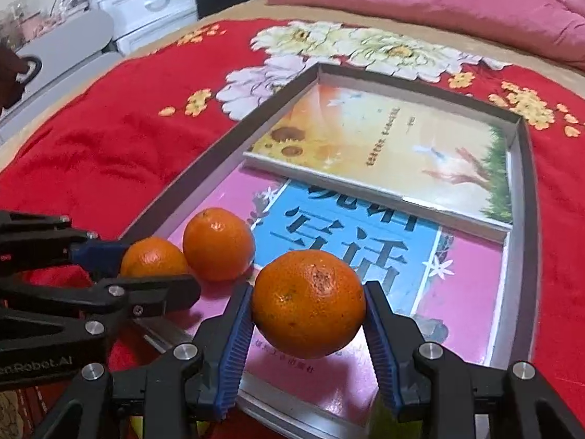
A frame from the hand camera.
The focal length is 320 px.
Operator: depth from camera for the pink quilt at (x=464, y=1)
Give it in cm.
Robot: 48.4
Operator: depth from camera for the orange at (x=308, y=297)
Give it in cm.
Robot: 9.8
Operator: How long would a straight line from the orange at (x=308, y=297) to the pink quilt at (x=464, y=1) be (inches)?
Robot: 26.0
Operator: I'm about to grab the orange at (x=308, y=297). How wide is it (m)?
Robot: 0.038
